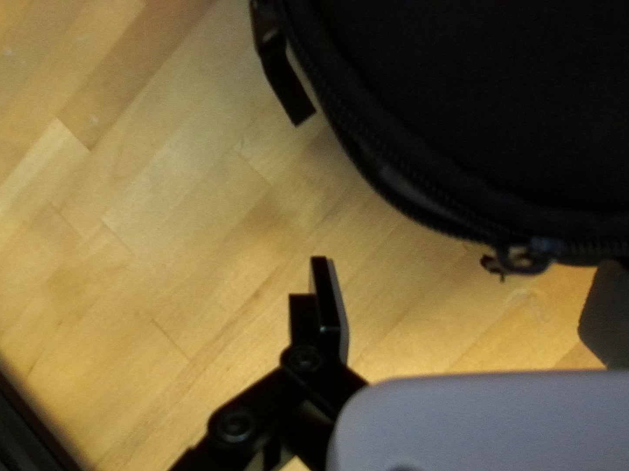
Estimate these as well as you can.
In this picture, how far from the camera is the spot at (6,277) (metres)? That's 0.234 metres.
Does the spot at (256,159) appear deeper in the image than the spot at (566,190)? Return a boolean. True
How far is the spot at (421,430) from where the picture was taken (metres)? I'd say 0.073 metres.
What's the distance to the spot at (37,278) from the camera position (metres)? The spot at (37,278) sits about 0.232 metres away.
Compute the depth of the spot at (412,362) in camera coordinates. Give it in metres. Its depth is about 0.208 metres.
Camera distance of the spot at (191,290) (metres)? The camera is 0.222 metres from the spot at (191,290).
